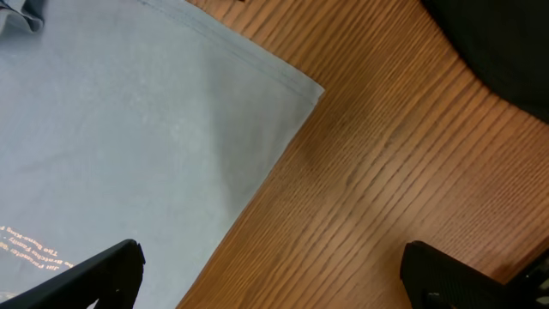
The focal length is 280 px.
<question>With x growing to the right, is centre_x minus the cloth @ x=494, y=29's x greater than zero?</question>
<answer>no</answer>
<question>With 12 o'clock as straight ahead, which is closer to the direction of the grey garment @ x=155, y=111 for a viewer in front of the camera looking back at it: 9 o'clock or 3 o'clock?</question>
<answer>3 o'clock</answer>
